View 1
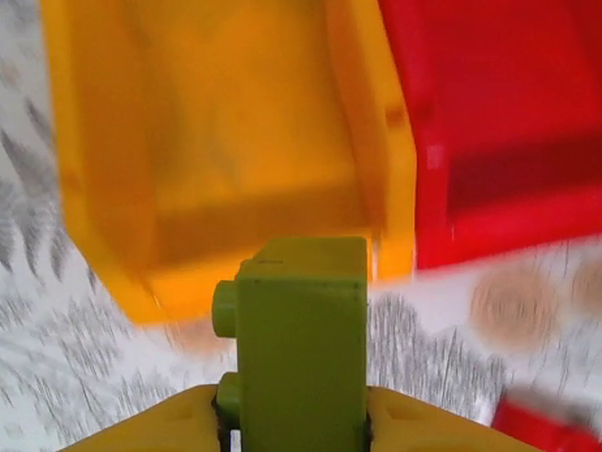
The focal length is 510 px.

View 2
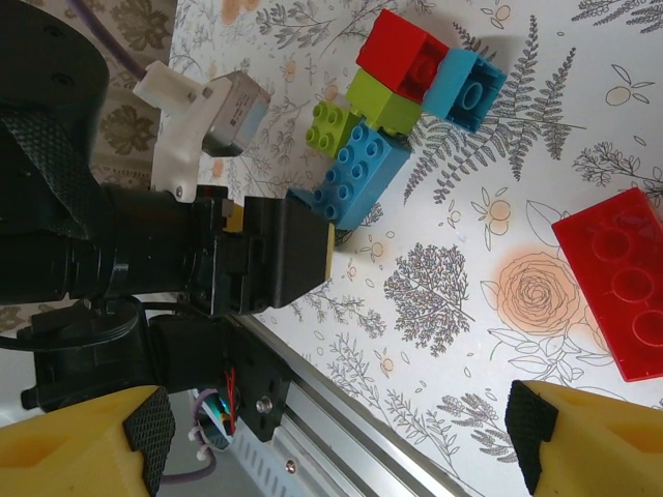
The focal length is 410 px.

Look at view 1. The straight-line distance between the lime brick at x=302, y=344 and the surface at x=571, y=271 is 0.210 m.
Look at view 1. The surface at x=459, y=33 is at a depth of 0.251 m.
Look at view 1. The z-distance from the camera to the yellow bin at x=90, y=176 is 0.175 m.
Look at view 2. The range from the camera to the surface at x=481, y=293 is 0.208 m.
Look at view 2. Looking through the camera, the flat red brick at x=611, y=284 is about 0.149 m away.
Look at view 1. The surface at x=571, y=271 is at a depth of 0.241 m.
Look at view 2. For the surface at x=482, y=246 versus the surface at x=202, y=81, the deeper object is the surface at x=202, y=81.
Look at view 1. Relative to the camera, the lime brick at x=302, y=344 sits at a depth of 0.073 m.
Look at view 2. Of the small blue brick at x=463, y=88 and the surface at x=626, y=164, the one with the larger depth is the small blue brick at x=463, y=88.
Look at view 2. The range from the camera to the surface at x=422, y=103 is 0.224 m.
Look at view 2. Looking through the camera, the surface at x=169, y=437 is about 0.093 m away.
